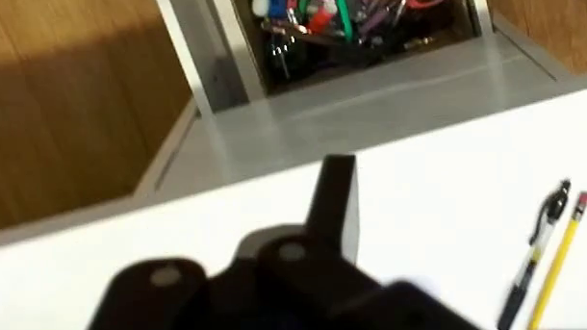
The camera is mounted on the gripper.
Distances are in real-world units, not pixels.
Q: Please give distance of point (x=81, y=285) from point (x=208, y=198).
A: about 11.0 centimeters
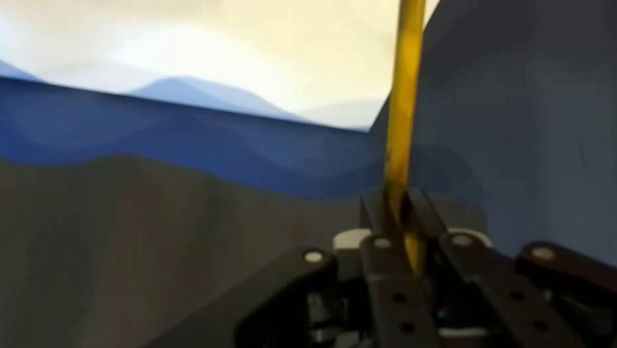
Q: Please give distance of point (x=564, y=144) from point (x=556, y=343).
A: about 73.7 centimeters
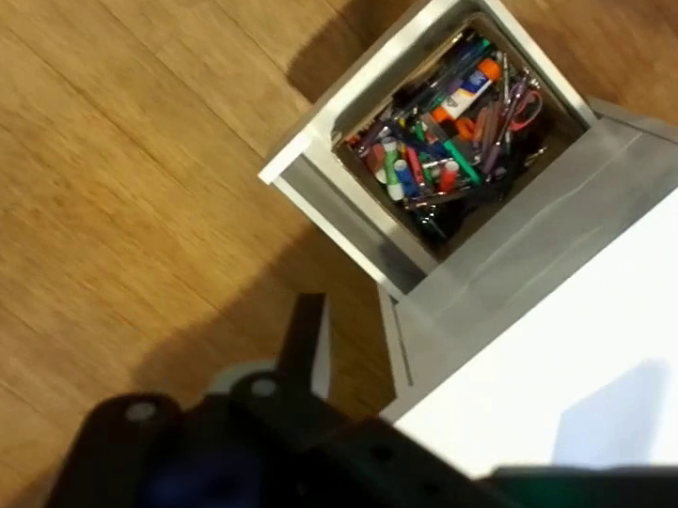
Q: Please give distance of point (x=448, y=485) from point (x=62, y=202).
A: about 129.3 centimeters
